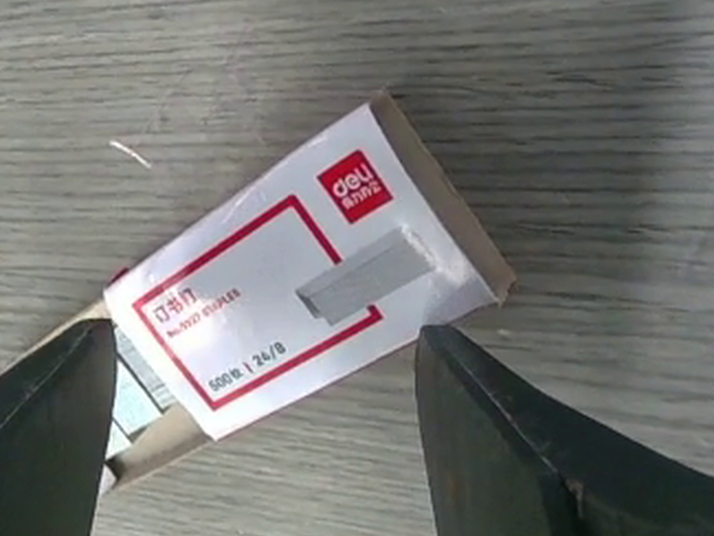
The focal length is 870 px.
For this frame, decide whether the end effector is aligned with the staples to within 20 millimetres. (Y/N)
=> Y
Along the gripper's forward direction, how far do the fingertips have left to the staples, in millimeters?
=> The remaining forward travel before the fingers are even with the staples is 10 millimetres.
